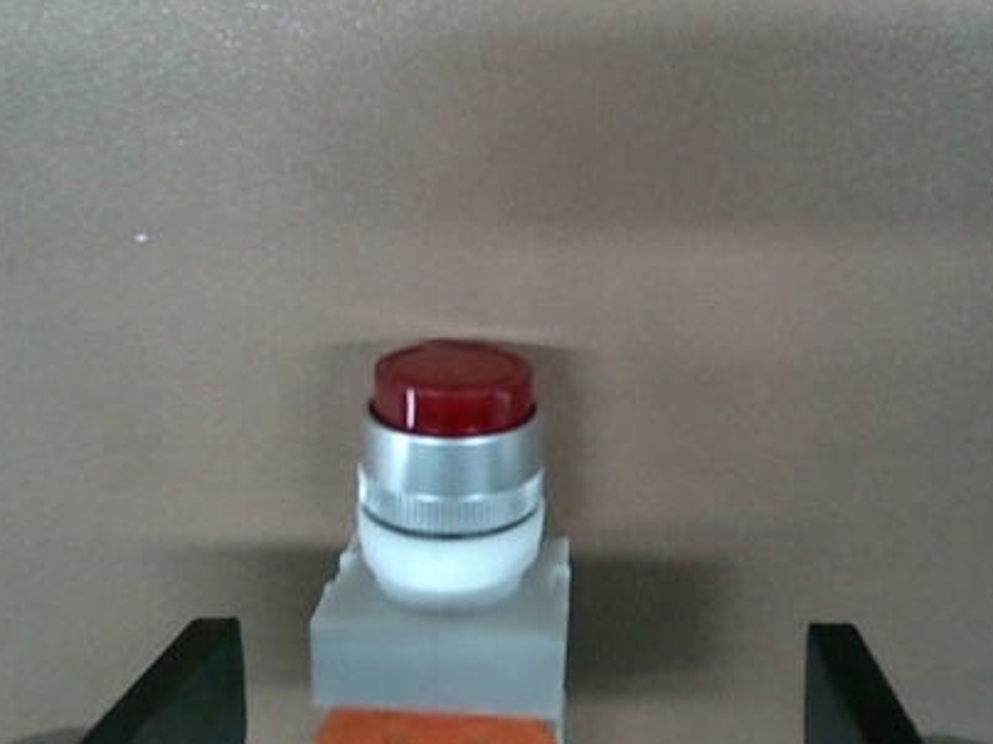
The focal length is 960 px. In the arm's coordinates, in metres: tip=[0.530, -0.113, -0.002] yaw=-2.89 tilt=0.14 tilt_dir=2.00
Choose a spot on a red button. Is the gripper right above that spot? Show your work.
Red button: at (447, 385)
Where the gripper would land: (524, 677)
Error right in the picture ≈ -0.008 m
Error up in the picture ≈ 0.059 m
Picture right, in the arm's axes = (cos(yaw), sin(yaw)) = (cos(-2.89), sin(-2.89)) = (-0.969, -0.249)
Picture up, in the arm's axes = (-sin(yaw), cos(yaw)) = (0.249, -0.969)
Move = error right × picture right + error up × picture up = -0.008 × (-0.969, -0.249) + 0.059 × (0.249, -0.969) = (0.022, -0.055) m
New position = tip + move = (0.530, -0.113) + (0.022, -0.055) = (0.552, -0.168) m
Length of the move = √(0.022² + (-0.055)²) = 0.059 m
Lined up (within 0.02 m)? 0.059 ≥ 0.02, so no
